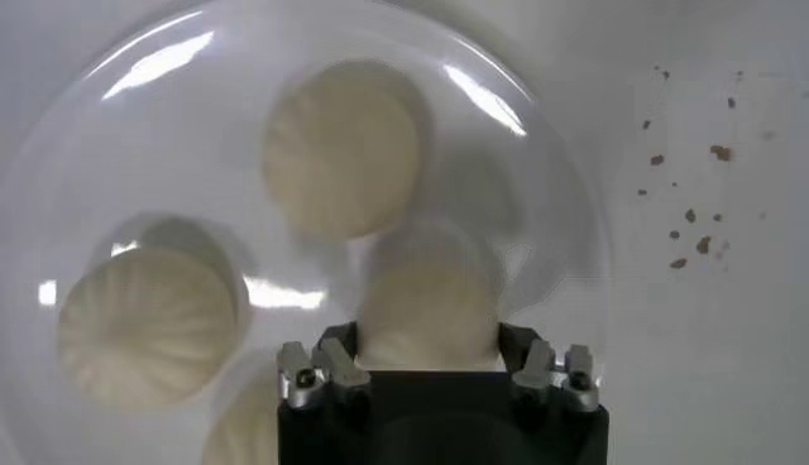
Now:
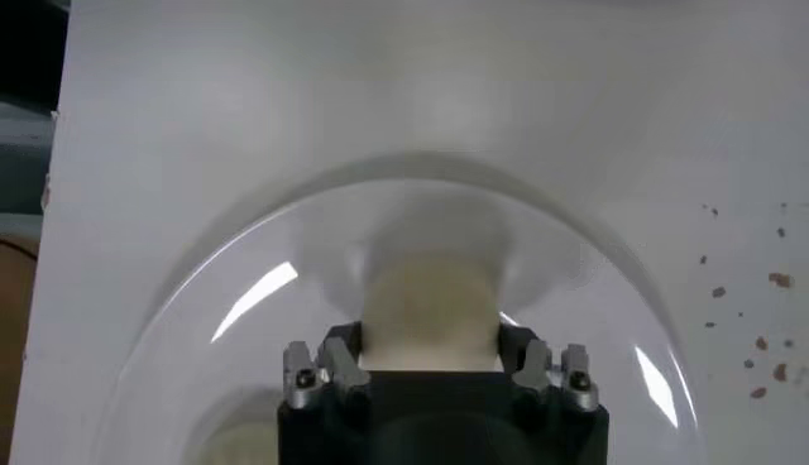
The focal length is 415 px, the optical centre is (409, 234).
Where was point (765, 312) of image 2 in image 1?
[700, 185]
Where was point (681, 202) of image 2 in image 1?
[633, 62]
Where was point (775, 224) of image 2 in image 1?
[726, 94]
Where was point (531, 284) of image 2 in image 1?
[460, 132]
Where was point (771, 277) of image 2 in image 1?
[712, 149]
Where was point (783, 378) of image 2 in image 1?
[705, 251]
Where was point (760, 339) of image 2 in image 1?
[690, 211]
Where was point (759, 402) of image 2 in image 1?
[678, 272]
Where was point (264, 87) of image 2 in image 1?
out of view
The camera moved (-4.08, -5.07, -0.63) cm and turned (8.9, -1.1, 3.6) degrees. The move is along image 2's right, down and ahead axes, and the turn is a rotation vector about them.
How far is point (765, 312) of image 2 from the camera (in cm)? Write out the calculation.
Match in image 1: (700, 185)
Lens distortion: small
Without the rotation = (700, 185) rotated by (-8.9, 1.1, -3.6) degrees = (707, 231)
Disparity in y = 231 - 312 = -81 px
Pixels from centre = 231 - 234 = -3 px
Depth = (focal length * move down - pixels from centre * move ahead) / disparity = (415 * (-5.07) - (-3) * (-0.63)) / (-81) = (-2104.05 - 1.89) / (-81) = -2105.94 / (-81) = 26.0 cm
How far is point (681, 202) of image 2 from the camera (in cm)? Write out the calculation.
Match in image 1: (633, 62)
Lens distortion: small
Without the rotation = (633, 62) rotated by (-8.9, 1.1, -3.6) degrees = (622, 119)
Disparity in y = 119 - 202 = -83 px
Pixels from centre = 119 - 234 = -115 px
Depth = (focal length * move down - pixels from centre * move ahead) / disparity = (415 * (-5.07) - (-115) * (-0.63)) / (-83) = (-2104.05 - 72.45) / (-83) = -2176.5 / (-83) = 26.2 cm
